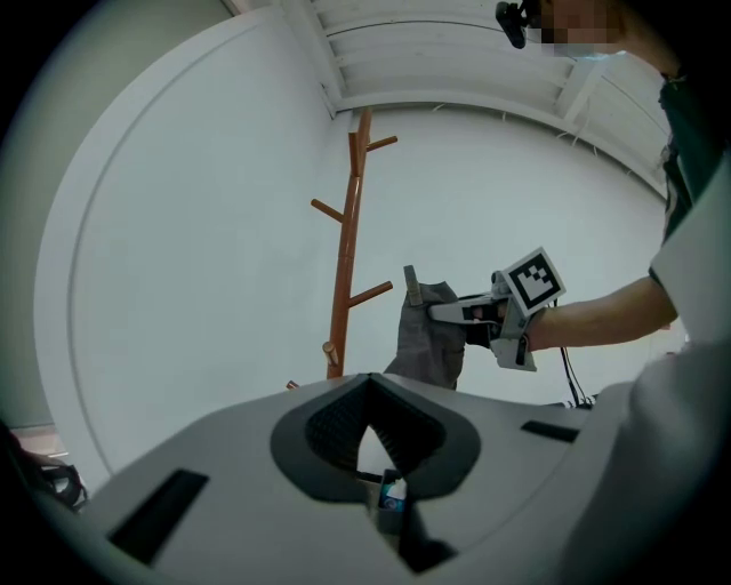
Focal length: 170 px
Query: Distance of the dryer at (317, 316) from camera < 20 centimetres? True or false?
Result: I'd need a view that shows the dryer, and this one doesn't.
Query: Locate the stand and estimate the distance from the camera (cm).
Result: (340, 298), 32 centimetres
